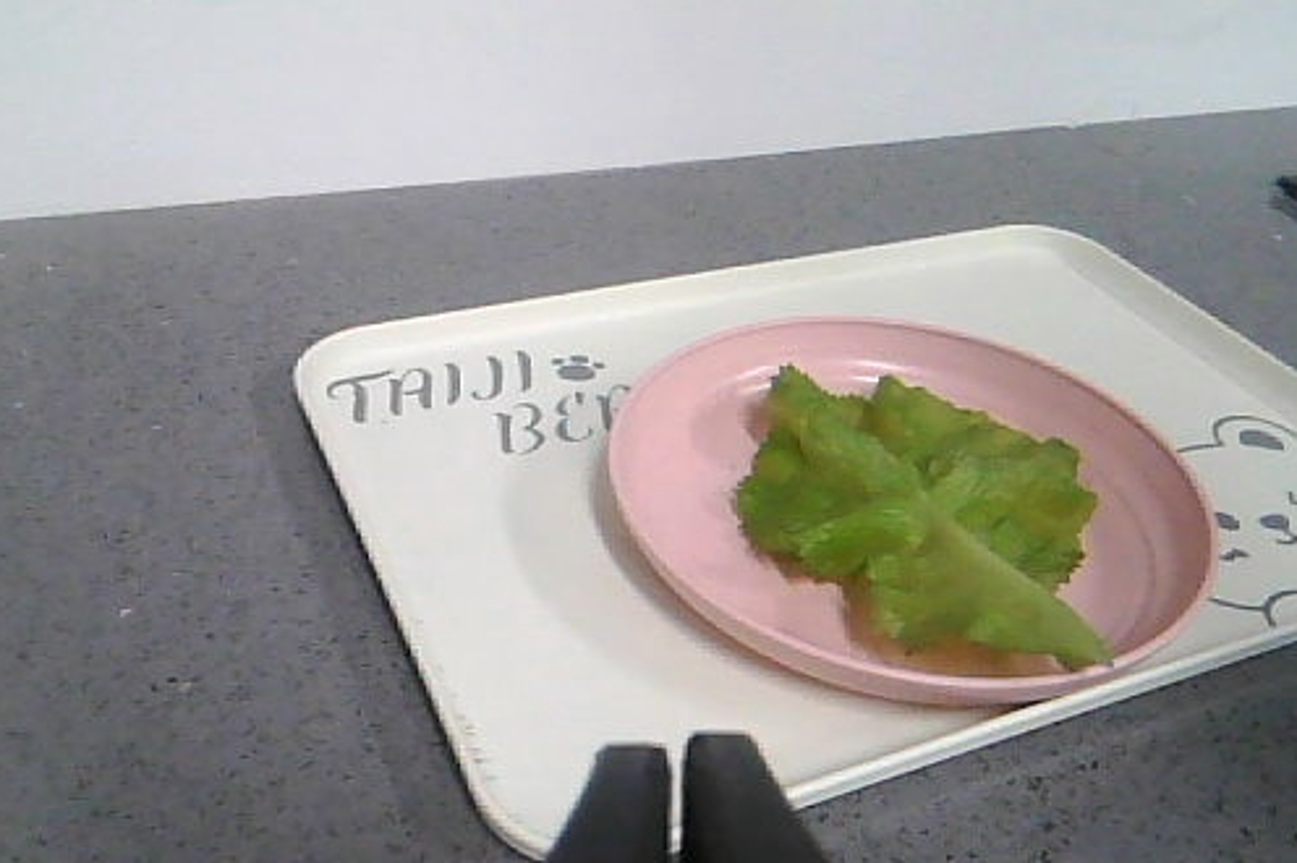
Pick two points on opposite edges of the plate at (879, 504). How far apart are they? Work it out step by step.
Physical size ~ 19.5 cm
Opposite edges: (610, 437), (1208, 586)
Size in the image = sqrt((1208 - 610)**2 + (586 - 437)**2) = 616 px
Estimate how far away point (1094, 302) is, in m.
0.601
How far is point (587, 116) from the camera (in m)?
0.669
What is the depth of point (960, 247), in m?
0.622
